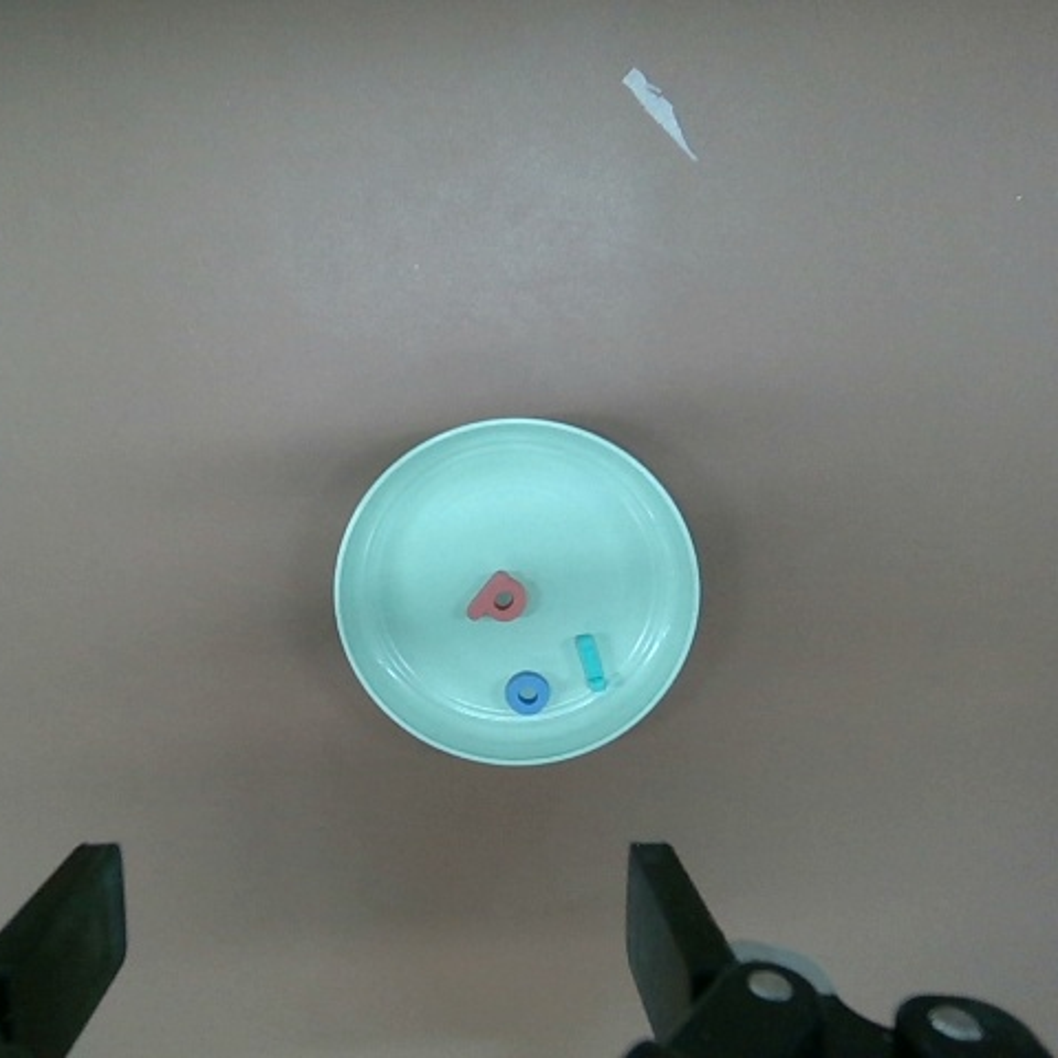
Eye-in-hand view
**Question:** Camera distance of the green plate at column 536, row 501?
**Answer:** 47.4 centimeters.

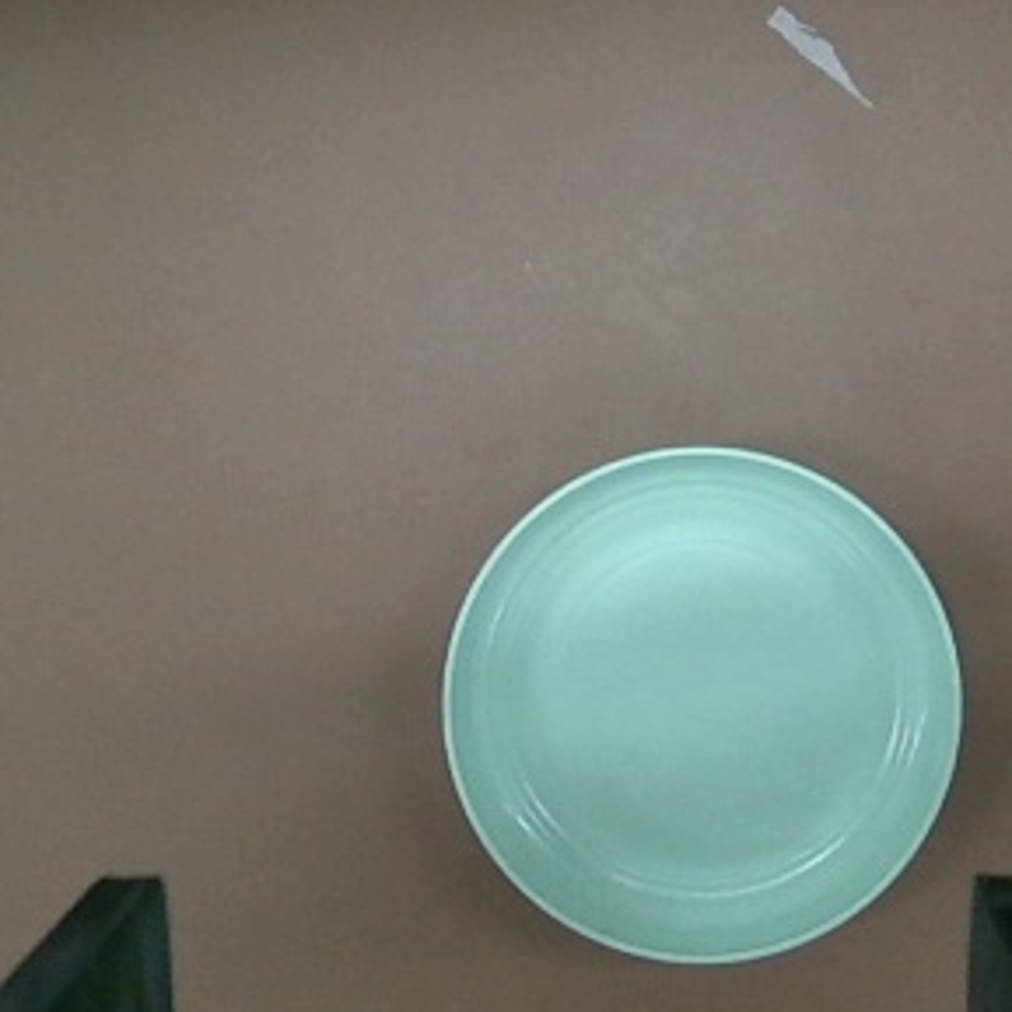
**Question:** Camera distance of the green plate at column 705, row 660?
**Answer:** 54.0 centimeters.

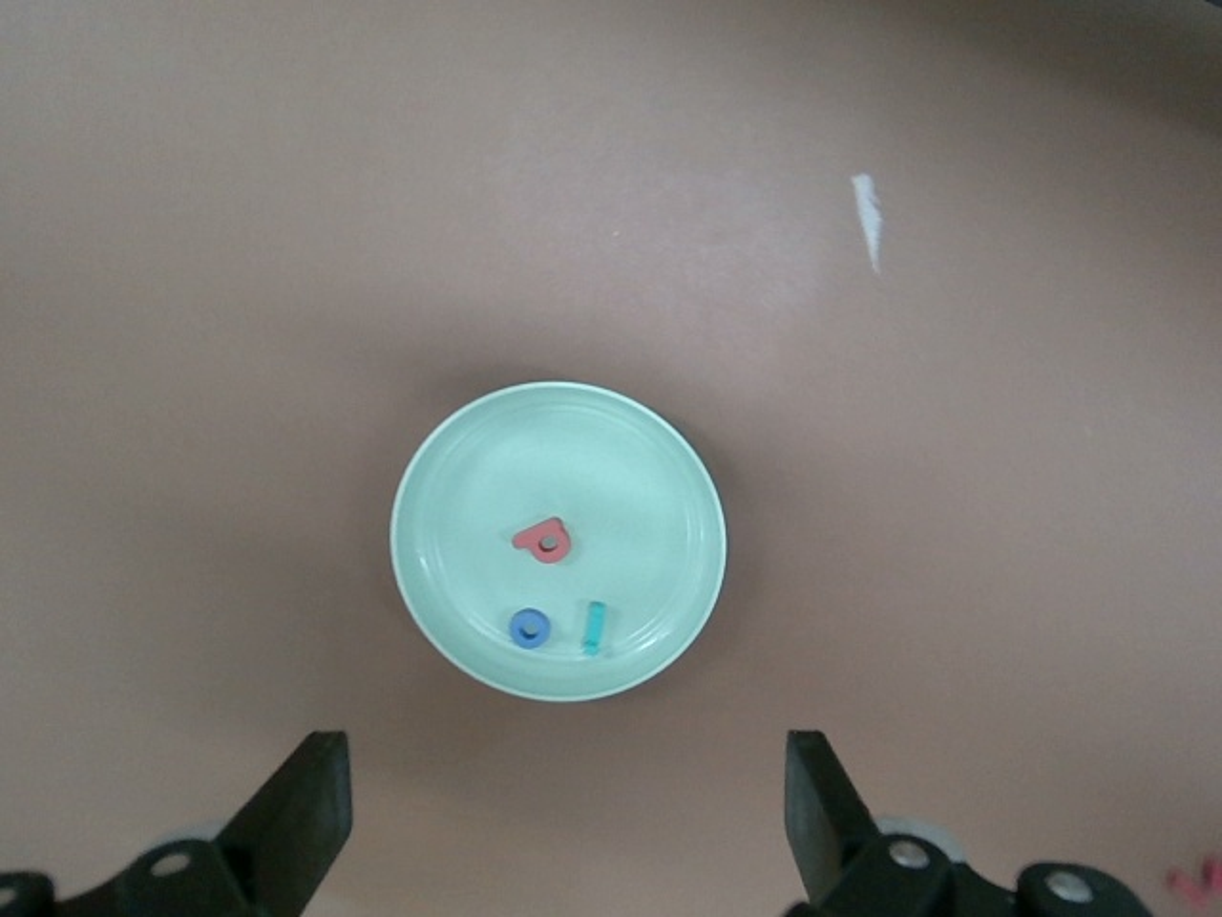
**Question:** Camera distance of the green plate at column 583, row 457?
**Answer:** 44.8 centimeters.

